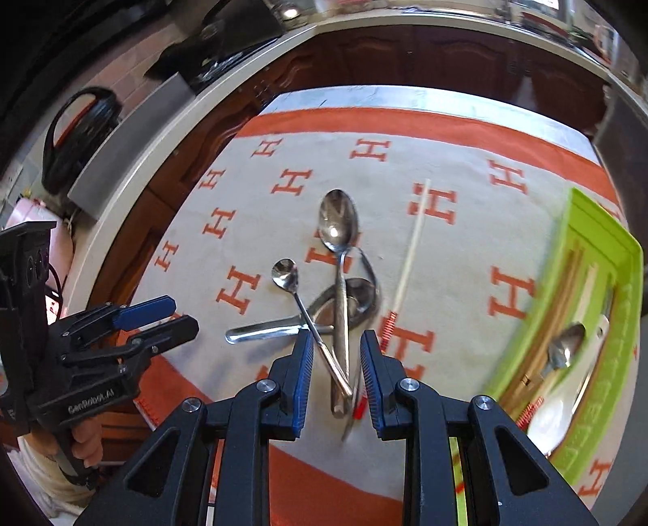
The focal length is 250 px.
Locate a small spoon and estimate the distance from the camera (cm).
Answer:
(286, 273), 24.0 cm

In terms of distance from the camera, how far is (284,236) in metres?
0.27

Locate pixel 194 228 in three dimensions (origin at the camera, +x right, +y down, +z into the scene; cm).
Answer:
(-21.4, -7.5, 33.1)

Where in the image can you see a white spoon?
[547,425]

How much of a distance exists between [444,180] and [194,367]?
0.35 metres

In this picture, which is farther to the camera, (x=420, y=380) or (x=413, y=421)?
(x=420, y=380)

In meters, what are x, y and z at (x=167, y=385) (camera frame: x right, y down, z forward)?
(-0.207, 0.134, 0.236)

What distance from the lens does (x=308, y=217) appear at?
273 millimetres

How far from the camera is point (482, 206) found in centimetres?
22.3

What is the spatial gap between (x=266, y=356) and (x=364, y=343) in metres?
0.14

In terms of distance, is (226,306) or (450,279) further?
(226,306)

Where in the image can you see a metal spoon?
(565,350)

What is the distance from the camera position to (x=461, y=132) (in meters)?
0.27

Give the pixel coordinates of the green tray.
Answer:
(583,227)

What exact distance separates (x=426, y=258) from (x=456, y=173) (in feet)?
0.40

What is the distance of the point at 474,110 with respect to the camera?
0.964ft

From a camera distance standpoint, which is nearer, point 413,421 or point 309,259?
point 413,421

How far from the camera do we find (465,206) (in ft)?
0.75

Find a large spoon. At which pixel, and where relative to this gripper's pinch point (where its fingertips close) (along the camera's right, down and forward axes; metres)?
(338, 223), offset (0.003, -0.091, 0.116)

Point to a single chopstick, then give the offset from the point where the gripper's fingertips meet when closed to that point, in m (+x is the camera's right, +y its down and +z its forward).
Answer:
(409,253), offset (0.068, -0.059, 0.096)

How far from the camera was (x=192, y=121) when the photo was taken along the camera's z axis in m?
0.39

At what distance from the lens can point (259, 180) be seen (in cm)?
32.8

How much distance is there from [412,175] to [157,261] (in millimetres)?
396
